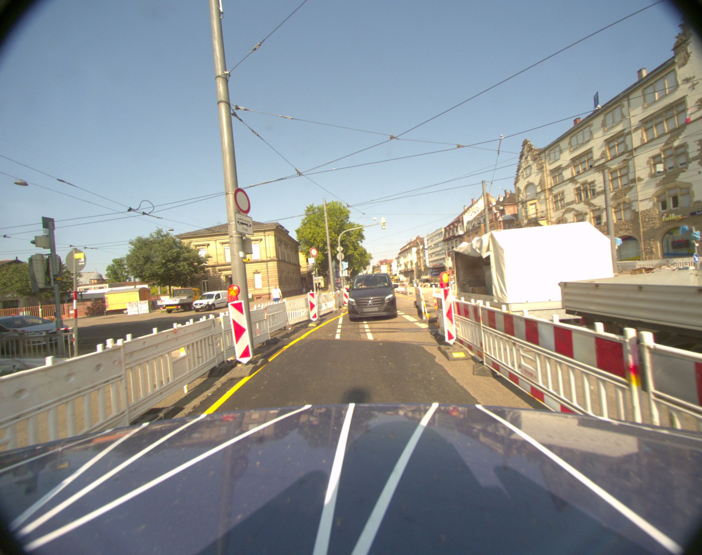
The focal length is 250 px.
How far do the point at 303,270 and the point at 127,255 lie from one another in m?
33.7

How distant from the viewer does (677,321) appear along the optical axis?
2.36m

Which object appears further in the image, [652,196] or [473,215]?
[473,215]

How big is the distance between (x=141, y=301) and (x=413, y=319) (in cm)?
3177

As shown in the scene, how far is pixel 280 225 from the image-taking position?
38.9m

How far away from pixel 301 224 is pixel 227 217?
48334 millimetres

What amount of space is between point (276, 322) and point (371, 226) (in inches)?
520

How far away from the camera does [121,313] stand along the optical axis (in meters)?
30.9

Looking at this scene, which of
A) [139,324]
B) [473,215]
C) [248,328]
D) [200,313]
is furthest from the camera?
[473,215]

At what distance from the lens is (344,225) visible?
166ft

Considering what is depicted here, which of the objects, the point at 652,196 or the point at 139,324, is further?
the point at 652,196

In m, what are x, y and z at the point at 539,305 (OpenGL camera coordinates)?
(3.89, -0.53, -5.13)

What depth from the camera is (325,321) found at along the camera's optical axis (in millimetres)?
11094

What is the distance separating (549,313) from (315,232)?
3869cm

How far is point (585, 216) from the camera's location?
31390 mm

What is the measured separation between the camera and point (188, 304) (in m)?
25.5

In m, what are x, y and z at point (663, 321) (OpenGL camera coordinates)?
(3.13, -0.41, -2.47)

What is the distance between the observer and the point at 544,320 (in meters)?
5.19

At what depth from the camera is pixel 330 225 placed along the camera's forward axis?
41.6 metres

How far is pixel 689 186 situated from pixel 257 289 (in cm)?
4516

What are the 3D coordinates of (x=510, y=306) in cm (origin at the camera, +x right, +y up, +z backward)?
(335, -56, -521)

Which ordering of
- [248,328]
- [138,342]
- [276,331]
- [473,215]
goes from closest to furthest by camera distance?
[248,328], [276,331], [138,342], [473,215]

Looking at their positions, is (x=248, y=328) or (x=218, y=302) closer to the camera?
(x=248, y=328)
